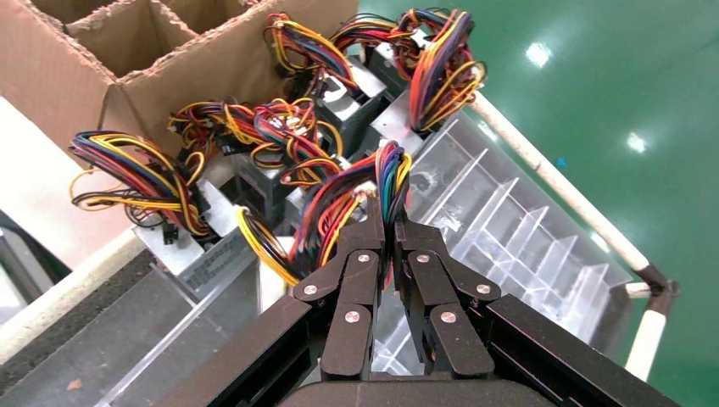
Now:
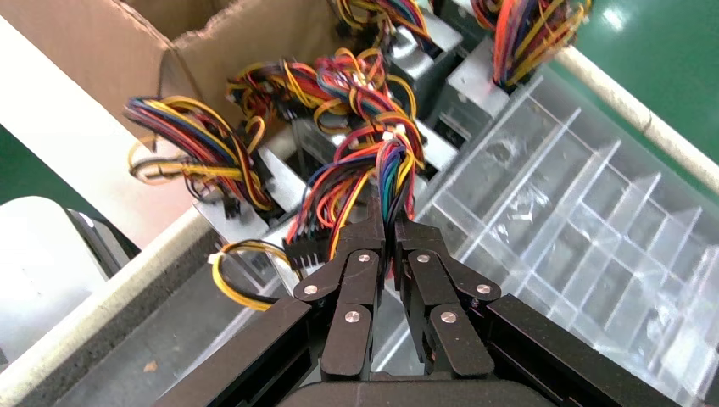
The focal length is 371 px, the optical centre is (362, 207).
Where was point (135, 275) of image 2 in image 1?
[65, 294]
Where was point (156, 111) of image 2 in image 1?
[100, 148]
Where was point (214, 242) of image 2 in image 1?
[150, 261]
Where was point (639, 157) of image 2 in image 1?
[533, 191]
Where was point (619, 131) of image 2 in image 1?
[517, 168]
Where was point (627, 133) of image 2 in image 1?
[523, 170]
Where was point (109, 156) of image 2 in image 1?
[35, 169]
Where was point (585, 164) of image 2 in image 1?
[491, 194]
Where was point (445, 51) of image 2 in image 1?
[371, 97]
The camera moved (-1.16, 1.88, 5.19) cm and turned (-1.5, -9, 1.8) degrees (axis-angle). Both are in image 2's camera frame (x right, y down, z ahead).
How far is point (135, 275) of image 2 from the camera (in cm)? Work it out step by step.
Same point in image 1: (65, 294)
Lens distortion: small
Corrected for the turn = (65, 294) rotated by (1.5, 9, -1.8) degrees = (154, 283)
Shift in x = 154 - 135 = 19 px
Pixels from centre = 154 - 362 = -208 px
Depth = (focal length * move right - pixels from centre * move ahead) / shift = (371 * (-1.16) - (-208) * 5.19) / 19 = (-430.36 - (-1079.52)) / 19 = 649.16 / 19 = 34.2 cm
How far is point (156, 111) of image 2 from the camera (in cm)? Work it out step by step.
Same point in image 1: (100, 148)
Lens distortion: small
Corrected for the turn = (100, 148) rotated by (1.5, 9, -1.8) degrees = (177, 150)
Shift in y = 150 - 111 = 39 px
Pixels from centre = 150 - 207 = -57 px
Depth = (focal length * move down - pixels from centre * move ahead) / shift = (371 * 1.88 - (-57) * 5.19) / 39 = (697.48 - (-295.83)) / 39 = 993.31 / 39 = 25.5 cm
